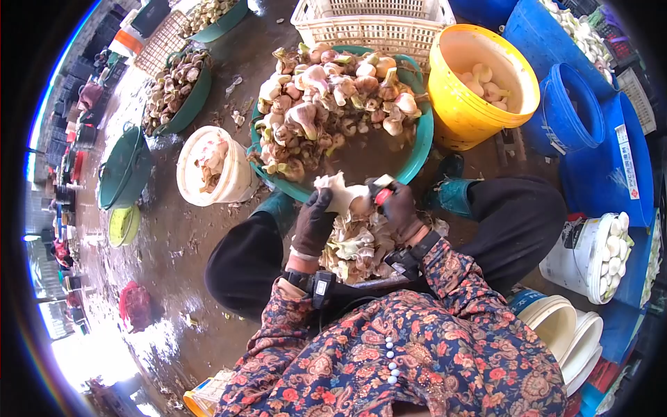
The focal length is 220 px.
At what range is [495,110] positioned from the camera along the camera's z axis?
0.342 metres

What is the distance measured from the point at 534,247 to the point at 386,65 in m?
0.566

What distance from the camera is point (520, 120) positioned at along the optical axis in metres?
0.349

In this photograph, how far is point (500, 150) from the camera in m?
0.642

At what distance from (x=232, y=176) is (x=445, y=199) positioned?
23.71 inches

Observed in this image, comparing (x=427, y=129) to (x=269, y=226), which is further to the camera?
(x=427, y=129)

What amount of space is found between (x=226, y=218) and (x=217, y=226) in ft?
0.213

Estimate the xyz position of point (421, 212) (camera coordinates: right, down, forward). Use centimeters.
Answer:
(23.3, 0.6, 68.9)

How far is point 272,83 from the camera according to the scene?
47.7 centimetres

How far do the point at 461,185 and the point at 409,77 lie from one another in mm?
361

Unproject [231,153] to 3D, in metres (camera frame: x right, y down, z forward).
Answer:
(-0.343, -0.166, 0.531)

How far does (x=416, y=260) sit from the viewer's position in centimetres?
36.0

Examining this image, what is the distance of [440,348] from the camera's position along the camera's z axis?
0.557ft

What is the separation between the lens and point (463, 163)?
0.646 metres

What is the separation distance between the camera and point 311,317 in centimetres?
38.1

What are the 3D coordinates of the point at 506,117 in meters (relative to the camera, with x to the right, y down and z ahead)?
(0.345, -0.208, 0.349)

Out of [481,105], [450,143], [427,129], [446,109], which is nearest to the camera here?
[481,105]

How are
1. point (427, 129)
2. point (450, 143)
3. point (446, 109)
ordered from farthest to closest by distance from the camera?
1. point (450, 143)
2. point (427, 129)
3. point (446, 109)

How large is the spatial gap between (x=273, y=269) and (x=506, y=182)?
1.788ft

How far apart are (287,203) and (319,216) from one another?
21.5cm

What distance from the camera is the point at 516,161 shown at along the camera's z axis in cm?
62.7

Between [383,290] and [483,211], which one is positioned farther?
[383,290]
